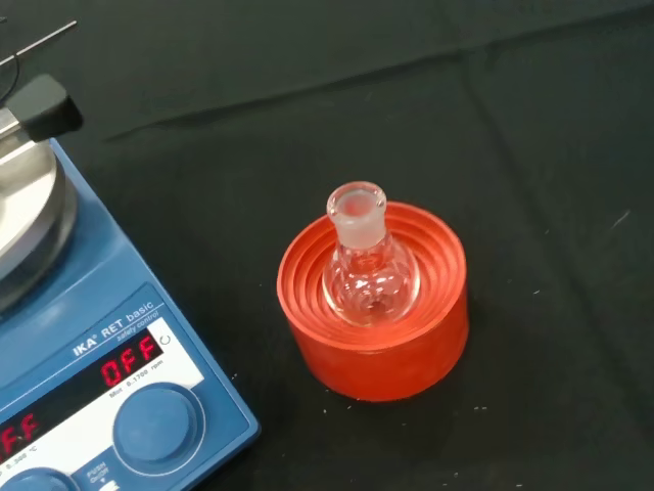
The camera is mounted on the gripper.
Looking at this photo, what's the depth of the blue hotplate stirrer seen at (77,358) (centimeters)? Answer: Approx. 30.3 cm.
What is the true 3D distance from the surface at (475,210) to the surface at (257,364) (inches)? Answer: Approx. 6.4 in.
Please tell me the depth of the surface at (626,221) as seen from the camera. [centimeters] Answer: Approx. 35.9 cm.
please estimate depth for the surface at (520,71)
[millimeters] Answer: Approx. 468 mm.
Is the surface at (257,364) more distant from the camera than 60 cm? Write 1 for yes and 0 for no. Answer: 0
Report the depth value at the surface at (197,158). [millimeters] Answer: Approx. 472 mm.
